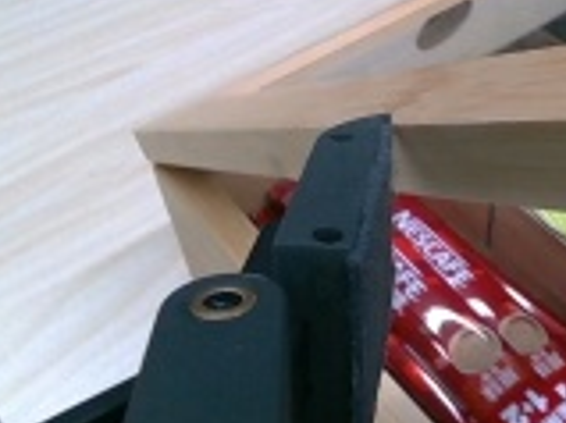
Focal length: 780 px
The spot at [475, 321] lies at roughly 227mm from the camera.
Seen from the camera, the spot at [201, 186] lies at a depth of 256mm.
Comparing the spot at [179, 335] with the spot at [30, 243], the nearer to the camera is the spot at [179, 335].
Depth-wise, of the spot at [549, 414] and the spot at [5, 175], the nearer is the spot at [549, 414].
The Euclidean distance from the spot at [432, 367] to the spot at [549, 414] measures 36mm.
In the real scene, the spot at [201, 186] and the spot at [5, 175] are separated by 157mm, point to point.
From the lens, the spot at [432, 367] is about 223mm away.
Measured point to point, the spot at [475, 321] and the spot at [30, 243] are 202mm apart.
